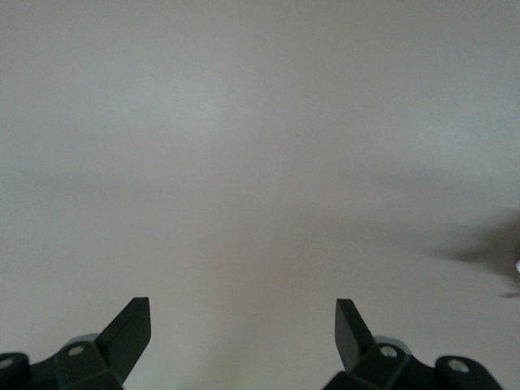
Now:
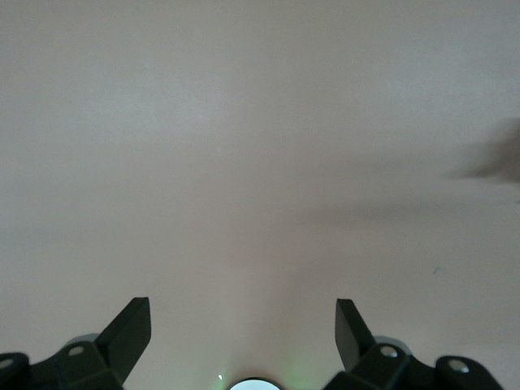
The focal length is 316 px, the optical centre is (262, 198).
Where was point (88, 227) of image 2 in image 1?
[61, 226]
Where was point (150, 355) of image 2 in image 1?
hidden
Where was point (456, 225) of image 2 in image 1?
[429, 304]
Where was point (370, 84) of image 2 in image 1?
[364, 144]
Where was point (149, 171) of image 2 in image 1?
[129, 185]
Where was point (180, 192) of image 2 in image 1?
[155, 212]
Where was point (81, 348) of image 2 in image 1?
on the gripper
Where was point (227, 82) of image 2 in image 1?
[219, 114]
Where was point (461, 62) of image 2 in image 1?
[464, 140]
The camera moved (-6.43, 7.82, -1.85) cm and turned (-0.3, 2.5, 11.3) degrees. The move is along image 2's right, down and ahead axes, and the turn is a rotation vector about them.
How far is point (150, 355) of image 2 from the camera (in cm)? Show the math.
Same point in image 1: hidden, so can't triangulate
Depth by eye ≈ 70.3 cm
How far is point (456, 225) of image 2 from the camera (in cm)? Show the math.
Same point in image 1: (429, 304)
Lens distortion: small
Corrected for the turn = (429, 304) rotated by (0.3, -2.5, -11.3) degrees = (428, 267)
Disparity in y = 267 - 225 = 42 px
Pixels from centre = 267 - 198 = 69 px
Depth = (focal length × move down - pixels from centre × move ahead) / disparity = (316 × 7.82 - 69 × (-1.85)) / 42 = (2471.12 - (-127.65)) / 42 = 2598.77 / 42 = 61.9 cm
